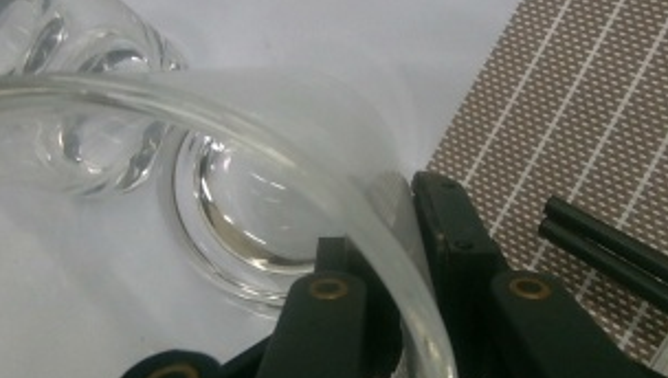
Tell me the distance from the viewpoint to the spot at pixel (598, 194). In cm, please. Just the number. 11.7
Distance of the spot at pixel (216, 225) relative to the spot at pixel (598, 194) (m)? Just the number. 0.108
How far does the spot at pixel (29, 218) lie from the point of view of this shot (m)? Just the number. 0.194
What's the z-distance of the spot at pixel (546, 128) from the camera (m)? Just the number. 0.125
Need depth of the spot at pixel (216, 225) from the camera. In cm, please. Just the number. 14.8
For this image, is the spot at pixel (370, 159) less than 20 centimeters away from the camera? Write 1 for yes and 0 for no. 1
